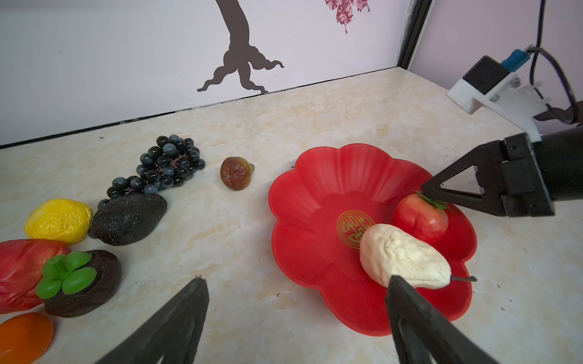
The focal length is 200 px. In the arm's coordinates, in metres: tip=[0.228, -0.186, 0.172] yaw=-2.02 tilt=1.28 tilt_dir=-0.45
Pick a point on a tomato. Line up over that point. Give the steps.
Tomato: at (419, 217)
Where the gripper would land: (292, 351)
Error right in the picture: about 0.155 m
Error up in the picture: about 0.114 m
Picture right, in the arm's axes = (cos(yaw), sin(yaw)) = (cos(-2.02), sin(-2.02)) = (-0.434, -0.901)
Picture up, in the arm's axes = (-sin(yaw), cos(yaw)) = (0.901, -0.434)
Move = error right * picture right + error up * picture up = 0.155 * (-0.434, -0.901) + 0.114 * (0.901, -0.434) = (0.035, -0.189) m
New position = tip + move = (0.228, -0.186) + (0.035, -0.189) = (0.263, -0.375) m
Length of the move = sqrt(0.035^2 + (-0.189)^2) = 0.192 m
Lined up to begin with (within 0.02 m)? 0.192 >= 0.02, so no
